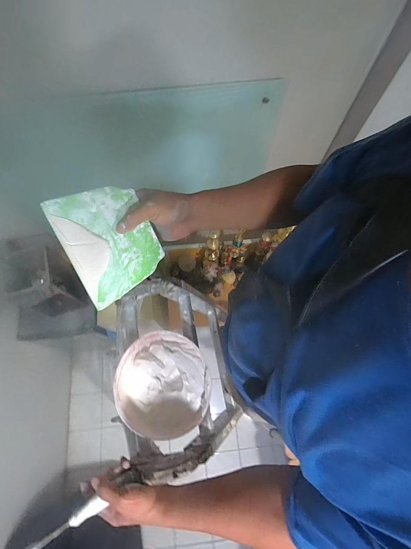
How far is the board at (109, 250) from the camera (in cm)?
40.1
